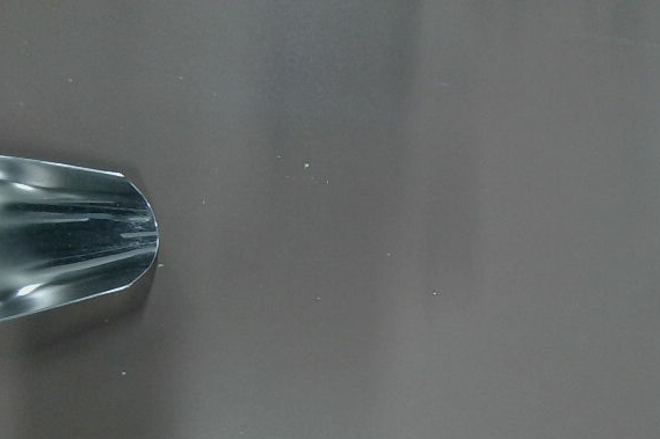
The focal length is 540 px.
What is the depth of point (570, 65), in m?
0.38
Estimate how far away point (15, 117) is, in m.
0.35
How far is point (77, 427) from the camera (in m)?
0.34
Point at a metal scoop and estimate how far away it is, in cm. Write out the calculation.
Position in the image: (63, 234)
Edges: (63, 165), (63, 305)
Size in the image = 305 - 165 = 140 px
Real size ~ 8.4 cm
Depth = focal length * real size / size in the image = 540 * 8.4 / 140 = 32.4 cm
